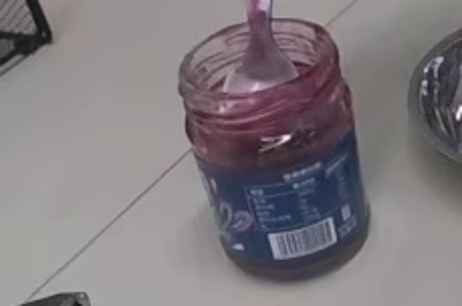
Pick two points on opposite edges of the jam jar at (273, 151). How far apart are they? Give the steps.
Physical size ≈ 5.3 cm
Edges: (199, 163), (355, 139)
Apparent size = √((355 − 199)² + (163 − 139)²) = 158 px
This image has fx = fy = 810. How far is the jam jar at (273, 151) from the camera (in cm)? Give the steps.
Depth = focal length × physical size / apparent size = 810 × 5.3 / 158 = 27.2 cm
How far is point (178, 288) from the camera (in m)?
0.310
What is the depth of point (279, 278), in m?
0.299
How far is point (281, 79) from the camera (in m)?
0.257
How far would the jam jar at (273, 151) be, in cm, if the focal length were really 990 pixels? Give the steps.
Depth = focal length × physical size / apparent size = 990 × 5.3 / 158 = 33.2 cm
